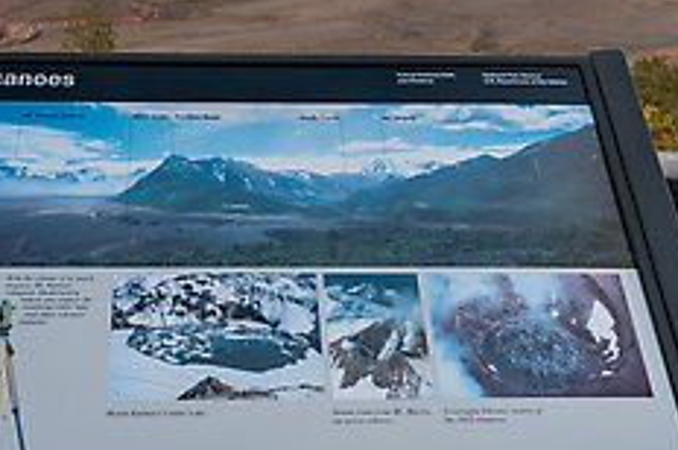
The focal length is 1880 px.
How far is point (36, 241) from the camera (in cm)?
193.2
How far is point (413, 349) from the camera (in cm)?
186.5
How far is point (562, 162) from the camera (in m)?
2.027
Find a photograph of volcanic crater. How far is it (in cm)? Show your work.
Position in the image: (536, 334)
Edge pixels: (433, 322), (641, 349)
Apparent size = sqrt((641 - 433)**2 + (349 - 322)**2) = 210 px
Actual size ~ 21.0 cm
Distance = focal length * actual size / apparent size = 1880 * 21.0 / 210 = 188.0 cm
